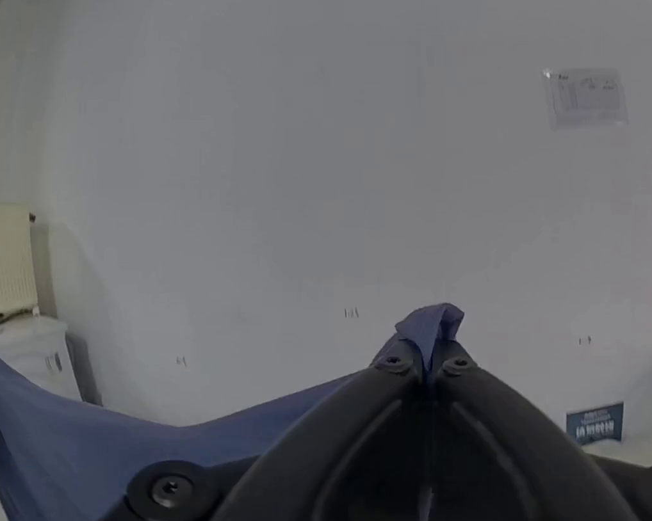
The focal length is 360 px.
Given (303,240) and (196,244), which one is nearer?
(303,240)

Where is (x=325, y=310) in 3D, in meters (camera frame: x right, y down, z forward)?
(-0.004, 0.136, 0.997)

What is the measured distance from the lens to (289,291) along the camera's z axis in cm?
102.8

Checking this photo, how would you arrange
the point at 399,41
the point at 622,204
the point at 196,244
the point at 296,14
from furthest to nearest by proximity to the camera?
the point at 196,244, the point at 296,14, the point at 399,41, the point at 622,204

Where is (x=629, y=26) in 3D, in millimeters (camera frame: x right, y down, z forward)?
(802, -624, 590)

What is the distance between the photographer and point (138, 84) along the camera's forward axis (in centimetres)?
117.0

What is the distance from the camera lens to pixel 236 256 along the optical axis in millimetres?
1078

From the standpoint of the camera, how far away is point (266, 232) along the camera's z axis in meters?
1.031

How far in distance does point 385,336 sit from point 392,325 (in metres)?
0.036

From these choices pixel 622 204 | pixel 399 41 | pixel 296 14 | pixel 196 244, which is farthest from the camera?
pixel 196 244

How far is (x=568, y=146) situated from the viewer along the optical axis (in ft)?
2.362

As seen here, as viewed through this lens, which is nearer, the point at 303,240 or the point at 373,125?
the point at 373,125

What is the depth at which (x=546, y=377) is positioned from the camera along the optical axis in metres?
0.817

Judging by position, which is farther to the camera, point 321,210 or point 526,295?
point 321,210

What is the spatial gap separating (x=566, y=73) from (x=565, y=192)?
1.052 ft

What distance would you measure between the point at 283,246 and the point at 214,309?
0.324m

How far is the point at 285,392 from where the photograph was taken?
1077 millimetres

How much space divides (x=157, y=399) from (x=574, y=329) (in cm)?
143.2

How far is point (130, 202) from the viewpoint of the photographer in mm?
1228

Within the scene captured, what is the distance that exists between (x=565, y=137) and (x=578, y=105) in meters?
0.096

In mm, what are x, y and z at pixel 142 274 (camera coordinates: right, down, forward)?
(-664, 75, 1240)

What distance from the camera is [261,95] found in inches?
38.92

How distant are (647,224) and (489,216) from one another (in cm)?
43.9
